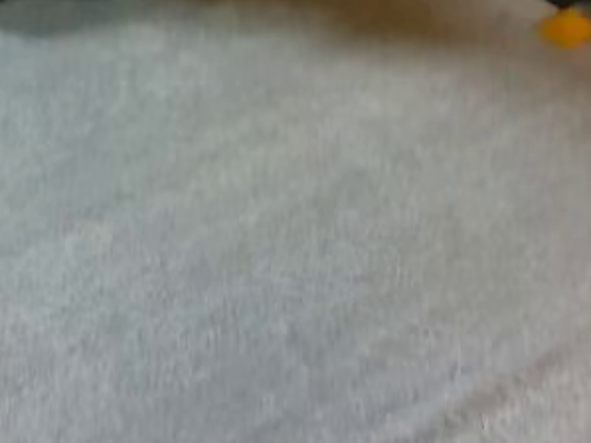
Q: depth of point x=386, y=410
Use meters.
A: 0.466 m
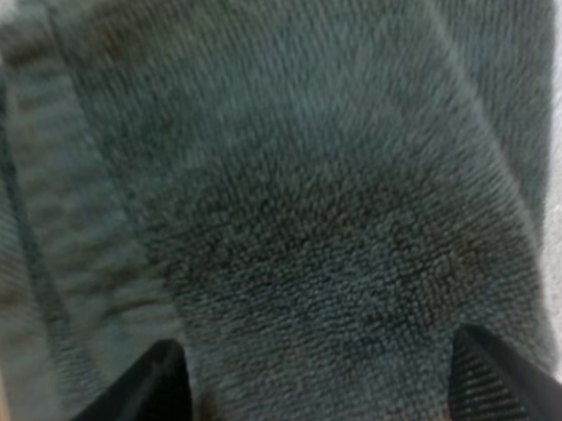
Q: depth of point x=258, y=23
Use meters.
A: 0.131 m
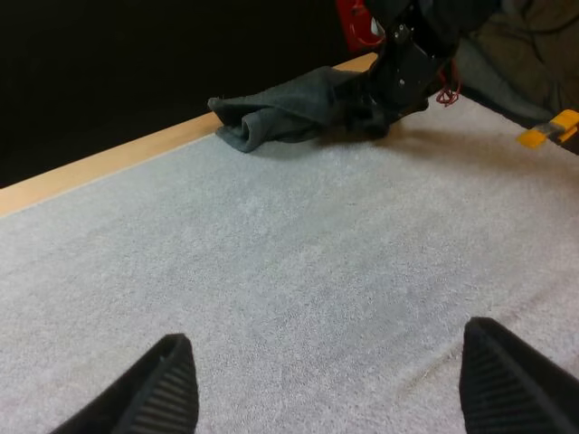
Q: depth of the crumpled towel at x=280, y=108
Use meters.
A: 0.698 m
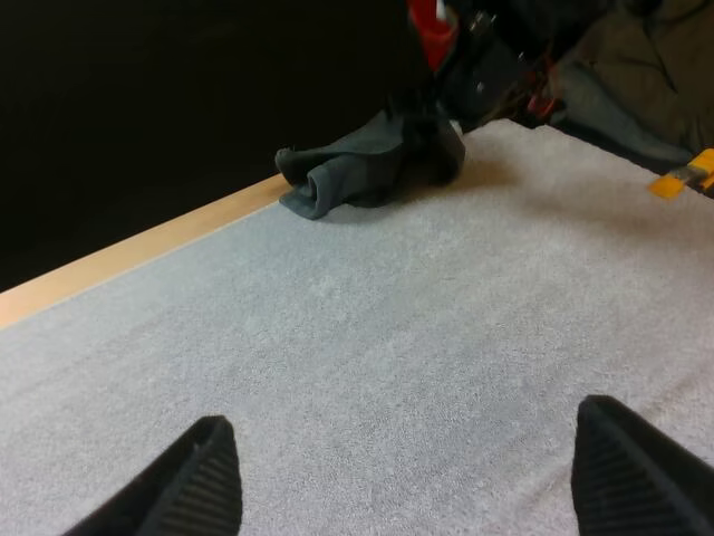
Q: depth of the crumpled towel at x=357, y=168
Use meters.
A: 0.711 m
